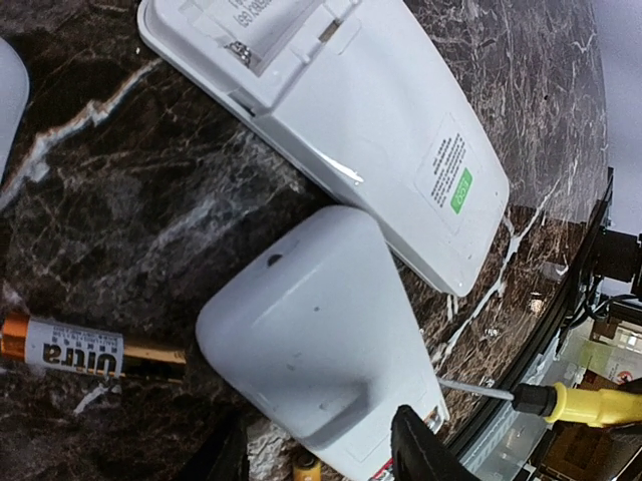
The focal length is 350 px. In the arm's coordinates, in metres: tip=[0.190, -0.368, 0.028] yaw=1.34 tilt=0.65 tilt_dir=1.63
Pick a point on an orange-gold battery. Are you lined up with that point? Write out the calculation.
Orange-gold battery: pixel (306, 465)
Spot straight below the gripper: (320, 423)
Error right in the image ≈ -0.001 m
Error up in the image ≈ -0.028 m
Image right, in the arm's axes = (cos(yaw), sin(yaw)) = (cos(1.34), sin(1.34)) = (0.229, 0.973)
Image up, in the arm's axes = (-sin(yaw), cos(yaw)) = (-0.973, 0.229)
Move = error right × image right + error up × image up = -0.001 × (0.229, 0.973) + (-0.028) × (-0.973, 0.229) = (0.027, -0.007) m
Goal = tip + move = (0.190, -0.368) + (0.027, -0.007) = (0.217, -0.375) m
Length of the move = √(0.027² + (-0.007)²) = 0.028 m
Lined up (within 0.02 m)? 0.028 ≥ 0.02, so no
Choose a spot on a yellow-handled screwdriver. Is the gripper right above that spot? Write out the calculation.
Yellow-handled screwdriver: pixel (563, 403)
Spot straight below the gripper: (320, 423)
Error right in the image ≈ 0.094 m
Error up in the image ≈ -0.022 m, ignoring height (the point only appears above the landing spot because of the viewpoint)
Image right, in the arm's axes = (cos(yaw), sin(yaw)) = (cos(1.34), sin(1.34)) = (0.229, 0.973)
Image up, in the arm's axes = (-sin(yaw), cos(yaw)) = (-0.973, 0.229)
Move = error right × image right + error up × image up = 0.094 × (0.229, 0.973) + (-0.022) × (-0.973, 0.229) = (0.043, 0.086) m
Goal = tip + move = (0.190, -0.368) + (0.043, 0.086) = (0.233, -0.282) m
Length of the move = √(0.043² + 0.086²) = 0.096 m
Lined up (within 0.02 m)? 0.096 ≥ 0.02, so no
